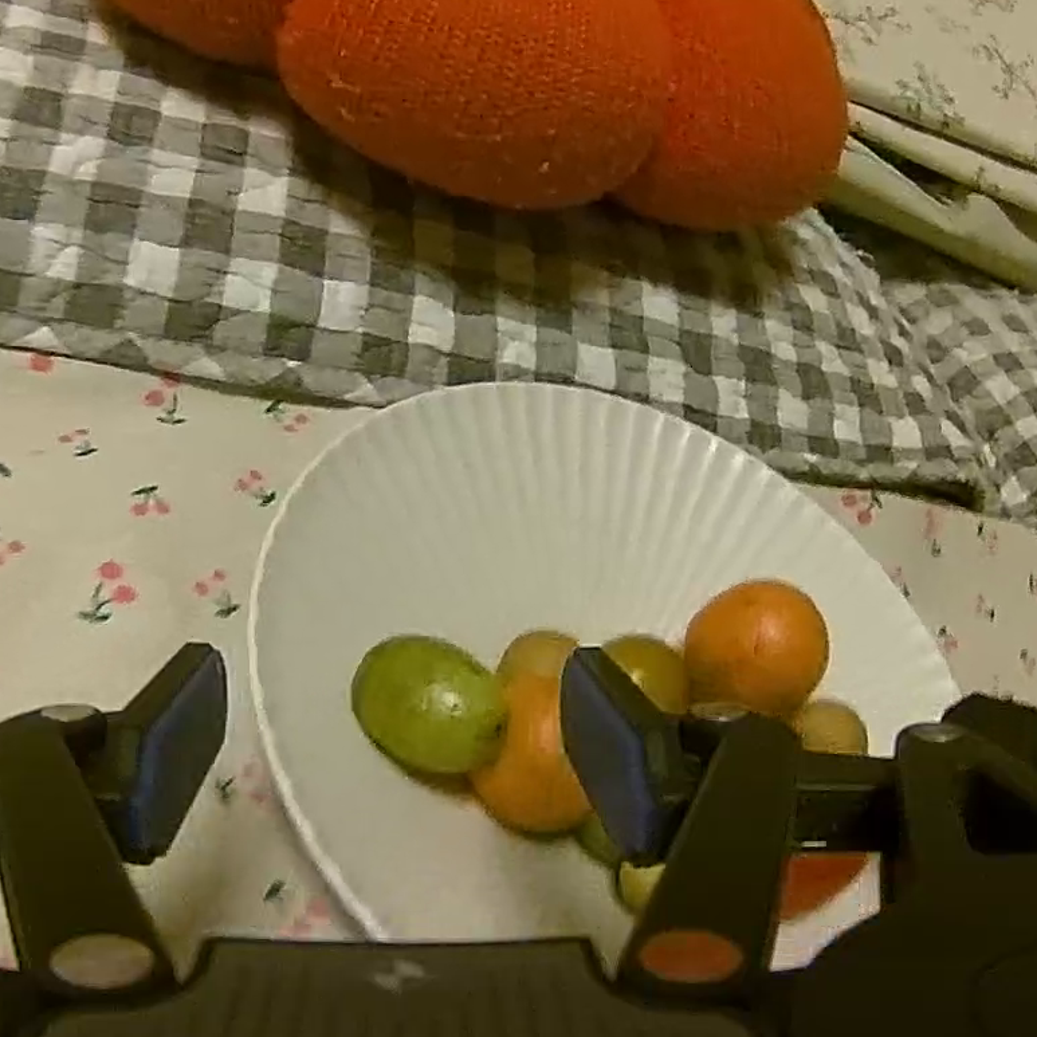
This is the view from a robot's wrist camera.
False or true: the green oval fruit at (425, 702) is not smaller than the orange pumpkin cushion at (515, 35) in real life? false
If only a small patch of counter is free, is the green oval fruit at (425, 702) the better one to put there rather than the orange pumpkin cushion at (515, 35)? yes
